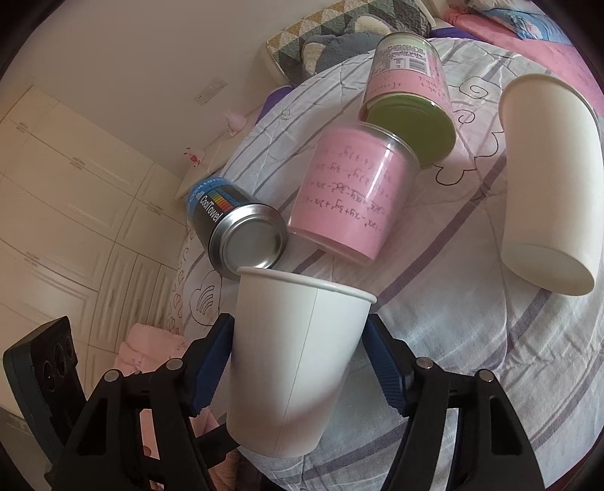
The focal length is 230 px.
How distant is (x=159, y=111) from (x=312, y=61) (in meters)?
1.184

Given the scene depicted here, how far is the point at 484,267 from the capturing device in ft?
0.309

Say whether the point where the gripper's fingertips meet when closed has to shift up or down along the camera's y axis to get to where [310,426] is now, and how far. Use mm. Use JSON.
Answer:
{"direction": "down", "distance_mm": 42}

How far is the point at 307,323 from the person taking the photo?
85 mm

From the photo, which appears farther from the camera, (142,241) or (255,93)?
(142,241)

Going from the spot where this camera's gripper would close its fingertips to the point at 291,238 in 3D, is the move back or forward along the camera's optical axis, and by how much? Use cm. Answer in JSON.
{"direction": "forward", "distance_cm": 6.4}

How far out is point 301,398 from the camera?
3.36 inches

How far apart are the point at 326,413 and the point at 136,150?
7.372 ft

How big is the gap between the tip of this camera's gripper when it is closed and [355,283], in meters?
0.042

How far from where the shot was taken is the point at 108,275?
50.86 inches

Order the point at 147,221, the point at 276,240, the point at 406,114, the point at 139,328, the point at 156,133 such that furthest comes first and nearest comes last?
the point at 147,221 → the point at 156,133 → the point at 139,328 → the point at 276,240 → the point at 406,114

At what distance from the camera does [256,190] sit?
0.260 m

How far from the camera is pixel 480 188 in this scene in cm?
10.8

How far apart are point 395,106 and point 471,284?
107mm

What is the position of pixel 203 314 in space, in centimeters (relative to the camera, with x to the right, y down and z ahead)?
(-9.9, 5.8, 22.8)

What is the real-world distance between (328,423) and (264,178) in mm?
250

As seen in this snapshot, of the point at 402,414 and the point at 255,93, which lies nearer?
the point at 402,414

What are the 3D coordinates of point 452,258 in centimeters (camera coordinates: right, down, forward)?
(8.6, -0.1, 10.8)

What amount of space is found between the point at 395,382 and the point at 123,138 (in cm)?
225.5

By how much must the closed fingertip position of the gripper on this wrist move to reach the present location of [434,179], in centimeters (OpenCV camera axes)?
(9.2, -9.0, 0.3)

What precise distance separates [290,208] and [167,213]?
1920 mm

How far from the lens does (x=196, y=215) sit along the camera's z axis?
0.626ft

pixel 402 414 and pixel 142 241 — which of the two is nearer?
pixel 402 414

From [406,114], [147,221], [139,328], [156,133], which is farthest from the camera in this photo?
[147,221]

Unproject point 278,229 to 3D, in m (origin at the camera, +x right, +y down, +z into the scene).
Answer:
(-0.015, -0.022, 0.177)

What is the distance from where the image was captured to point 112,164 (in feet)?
4.377

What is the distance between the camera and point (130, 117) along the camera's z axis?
1177 millimetres
